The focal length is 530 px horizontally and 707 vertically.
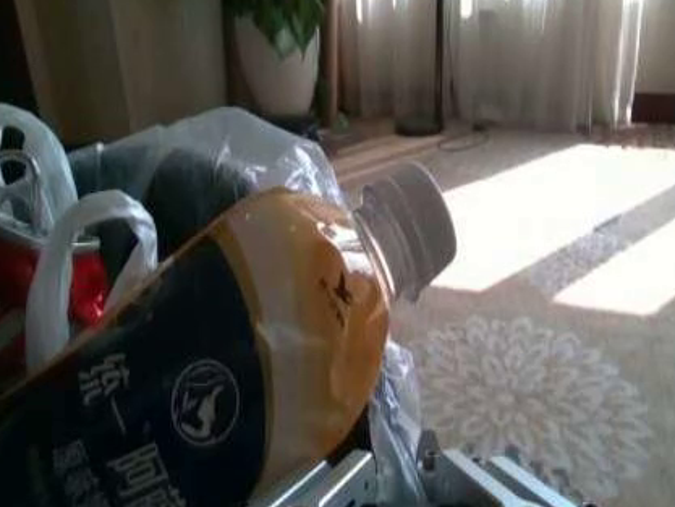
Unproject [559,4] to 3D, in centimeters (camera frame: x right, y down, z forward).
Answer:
(87.4, -73.6, 204.3)

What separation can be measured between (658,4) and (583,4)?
0.31 meters

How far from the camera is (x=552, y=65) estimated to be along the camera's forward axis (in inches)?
82.77

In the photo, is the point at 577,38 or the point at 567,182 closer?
the point at 567,182

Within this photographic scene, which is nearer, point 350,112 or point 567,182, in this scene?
point 567,182

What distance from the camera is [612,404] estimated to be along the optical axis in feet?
2.66

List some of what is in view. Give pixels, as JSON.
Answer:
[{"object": "bottle", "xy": [217, 391]}]

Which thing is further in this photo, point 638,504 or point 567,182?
point 567,182

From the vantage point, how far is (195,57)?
88.34 inches

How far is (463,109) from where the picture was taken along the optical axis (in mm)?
2342

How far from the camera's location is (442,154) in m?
1.96

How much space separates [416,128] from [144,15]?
109.7cm

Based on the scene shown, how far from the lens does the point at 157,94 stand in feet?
6.82

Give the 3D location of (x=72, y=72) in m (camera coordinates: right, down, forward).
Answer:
(-0.970, -0.497, 1.996)

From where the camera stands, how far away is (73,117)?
6.738 feet

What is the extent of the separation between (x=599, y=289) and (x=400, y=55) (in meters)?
1.56

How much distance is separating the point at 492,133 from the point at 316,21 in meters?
0.80

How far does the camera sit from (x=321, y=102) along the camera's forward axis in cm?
242.8
